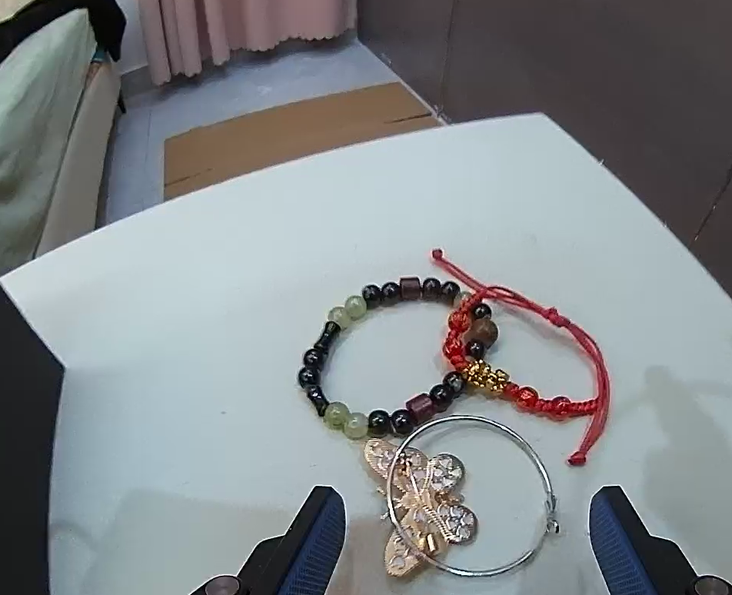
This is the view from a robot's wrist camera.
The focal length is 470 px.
What's the range from the camera to pixel column 261, row 224 (centimeters)? Round it.
Answer:
~21 cm.
How far does pixel column 638, row 560 lie from the point of view of this shot (centimeters)? Round it.
Answer:
~7 cm.
What's the range from the camera to pixel column 534, row 309 (centimeters)? Round it.
Answer:
~16 cm.
From where this photo was taken, how far away is pixel column 577, row 13 (centimeters)? Round it.
Answer:
~60 cm.
which is deeper pixel column 142, row 492 or pixel column 702, row 284
Answer:
Pixel column 702, row 284.
Report the depth value at pixel column 227, row 42. I need it in centimeters. Round it.
Answer:
~135 cm.
